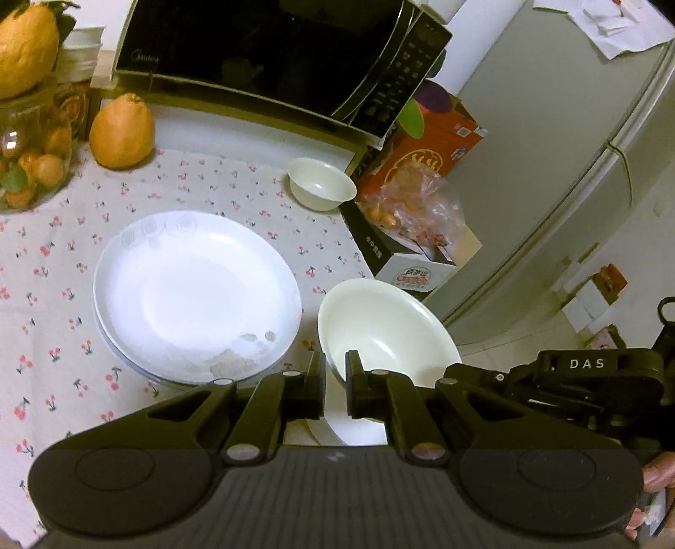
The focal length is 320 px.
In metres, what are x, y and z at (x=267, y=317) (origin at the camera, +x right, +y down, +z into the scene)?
(-0.057, 0.026, 0.262)

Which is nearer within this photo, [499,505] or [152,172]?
[499,505]

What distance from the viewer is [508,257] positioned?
2.266ft

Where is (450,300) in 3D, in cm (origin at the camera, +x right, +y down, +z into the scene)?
(32.3, 3.7, 83.4)

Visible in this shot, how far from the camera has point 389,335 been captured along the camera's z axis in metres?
0.226

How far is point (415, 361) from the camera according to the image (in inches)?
8.54

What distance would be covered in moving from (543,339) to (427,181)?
4.433 ft

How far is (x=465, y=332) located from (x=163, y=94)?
36.12 inches

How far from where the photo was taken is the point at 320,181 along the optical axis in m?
0.492

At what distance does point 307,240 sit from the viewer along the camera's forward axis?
0.408 m

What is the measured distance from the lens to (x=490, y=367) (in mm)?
1007

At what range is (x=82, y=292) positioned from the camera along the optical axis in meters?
0.203

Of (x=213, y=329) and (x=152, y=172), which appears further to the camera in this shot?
(x=152, y=172)

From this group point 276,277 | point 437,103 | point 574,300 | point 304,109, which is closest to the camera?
point 276,277

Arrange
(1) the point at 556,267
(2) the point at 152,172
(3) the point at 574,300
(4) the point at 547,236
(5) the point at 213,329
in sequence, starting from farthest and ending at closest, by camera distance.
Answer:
(3) the point at 574,300 > (1) the point at 556,267 > (4) the point at 547,236 > (2) the point at 152,172 > (5) the point at 213,329

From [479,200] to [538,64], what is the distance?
0.443m

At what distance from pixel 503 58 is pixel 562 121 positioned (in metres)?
0.274

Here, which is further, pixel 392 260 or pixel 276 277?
pixel 392 260

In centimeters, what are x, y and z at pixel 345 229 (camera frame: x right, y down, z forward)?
(1.6, -8.6, 46.5)

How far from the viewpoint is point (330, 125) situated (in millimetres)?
512

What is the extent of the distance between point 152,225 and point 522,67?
92.1 centimetres

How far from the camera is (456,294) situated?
81.8cm
